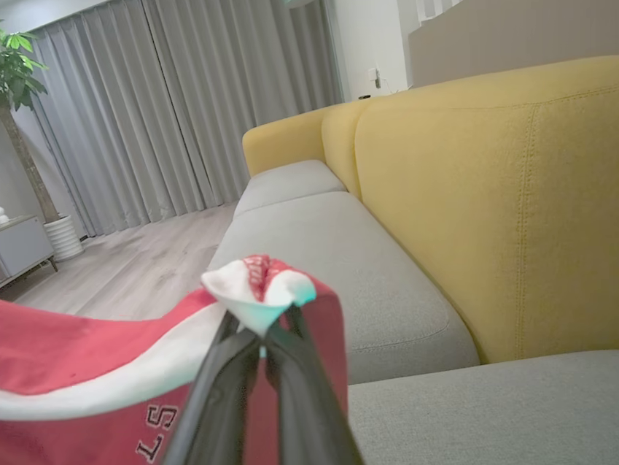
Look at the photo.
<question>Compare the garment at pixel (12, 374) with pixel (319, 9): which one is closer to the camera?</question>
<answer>The garment at pixel (12, 374).</answer>
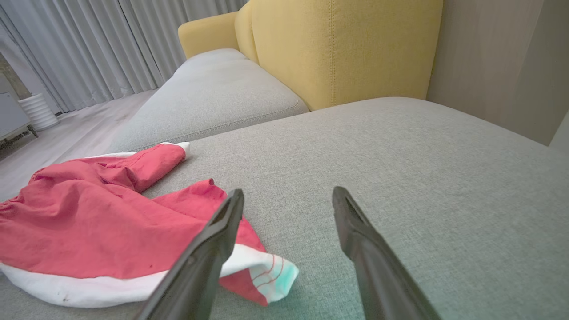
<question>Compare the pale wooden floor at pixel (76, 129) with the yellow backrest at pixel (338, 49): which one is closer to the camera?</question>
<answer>The yellow backrest.</answer>
